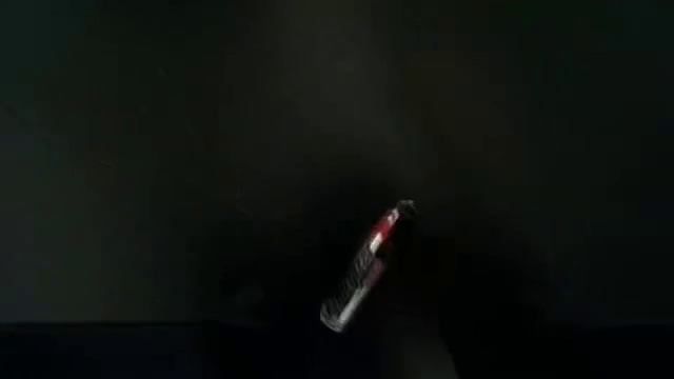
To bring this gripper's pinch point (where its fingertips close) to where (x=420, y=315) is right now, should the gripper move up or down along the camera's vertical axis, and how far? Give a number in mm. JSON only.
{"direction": "down", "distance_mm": 20}

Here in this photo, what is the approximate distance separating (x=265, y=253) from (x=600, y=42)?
136 mm

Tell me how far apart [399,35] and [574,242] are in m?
0.09

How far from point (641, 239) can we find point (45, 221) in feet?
0.68

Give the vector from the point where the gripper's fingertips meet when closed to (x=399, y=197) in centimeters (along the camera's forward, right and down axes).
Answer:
(0.4, 1.0, -1.7)

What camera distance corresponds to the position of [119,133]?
120 mm

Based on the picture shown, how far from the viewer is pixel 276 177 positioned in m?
0.12

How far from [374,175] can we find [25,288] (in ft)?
0.43

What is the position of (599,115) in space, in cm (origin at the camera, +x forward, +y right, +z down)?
(11.5, 8.9, -2.6)

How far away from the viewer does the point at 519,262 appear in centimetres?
11.4

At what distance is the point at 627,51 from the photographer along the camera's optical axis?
116mm

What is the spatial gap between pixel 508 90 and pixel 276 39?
8.2 cm

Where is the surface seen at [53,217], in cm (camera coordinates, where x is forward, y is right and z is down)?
(12.0, -10.2, 0.9)

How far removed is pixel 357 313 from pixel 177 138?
0.09 m

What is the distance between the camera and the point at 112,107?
12.1cm

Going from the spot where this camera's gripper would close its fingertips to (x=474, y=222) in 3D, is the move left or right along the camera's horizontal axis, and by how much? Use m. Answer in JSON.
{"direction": "right", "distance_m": 0.035}

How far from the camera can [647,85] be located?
0.12 m

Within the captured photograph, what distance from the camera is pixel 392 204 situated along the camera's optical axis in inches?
4.44

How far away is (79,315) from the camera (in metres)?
0.12

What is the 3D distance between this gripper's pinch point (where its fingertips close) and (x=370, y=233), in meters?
0.006

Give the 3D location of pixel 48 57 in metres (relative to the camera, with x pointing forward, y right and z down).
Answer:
(0.122, -0.105, -0.049)

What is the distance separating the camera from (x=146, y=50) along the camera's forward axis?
121 millimetres
